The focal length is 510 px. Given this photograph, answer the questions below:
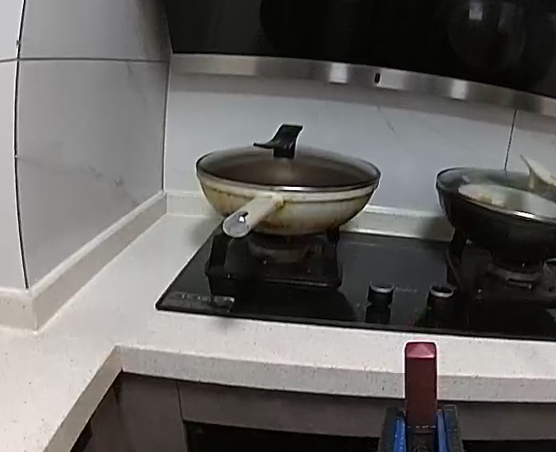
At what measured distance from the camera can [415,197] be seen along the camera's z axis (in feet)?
3.677

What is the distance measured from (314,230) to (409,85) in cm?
41.1

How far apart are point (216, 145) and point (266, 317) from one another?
1.820 ft

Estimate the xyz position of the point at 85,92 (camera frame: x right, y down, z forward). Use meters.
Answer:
(-0.318, -0.214, 0.756)

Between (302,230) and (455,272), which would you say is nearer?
(302,230)

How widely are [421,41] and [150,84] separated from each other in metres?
0.556

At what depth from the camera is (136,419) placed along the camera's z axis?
2.221 ft

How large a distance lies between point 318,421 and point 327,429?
0.018 m

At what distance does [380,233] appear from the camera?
1112 millimetres

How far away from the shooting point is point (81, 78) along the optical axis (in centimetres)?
73.3

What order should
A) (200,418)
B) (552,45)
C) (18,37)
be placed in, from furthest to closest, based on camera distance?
1. (552,45)
2. (200,418)
3. (18,37)

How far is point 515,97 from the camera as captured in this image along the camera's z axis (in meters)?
0.967

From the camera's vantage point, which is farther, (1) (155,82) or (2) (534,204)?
(1) (155,82)

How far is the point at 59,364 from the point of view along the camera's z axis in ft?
1.899

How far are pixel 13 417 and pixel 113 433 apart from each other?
0.632 ft

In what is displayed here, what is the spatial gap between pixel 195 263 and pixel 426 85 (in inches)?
22.74

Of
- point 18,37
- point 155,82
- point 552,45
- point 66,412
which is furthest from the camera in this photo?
point 155,82

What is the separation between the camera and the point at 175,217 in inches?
45.67

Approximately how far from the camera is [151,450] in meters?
0.696

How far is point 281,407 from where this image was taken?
0.638 meters

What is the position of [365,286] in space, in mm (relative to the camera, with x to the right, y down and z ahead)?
(144, 99, 826)

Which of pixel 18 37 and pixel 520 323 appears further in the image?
pixel 520 323

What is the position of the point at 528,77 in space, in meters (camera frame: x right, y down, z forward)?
(0.493, -0.321, 0.922)
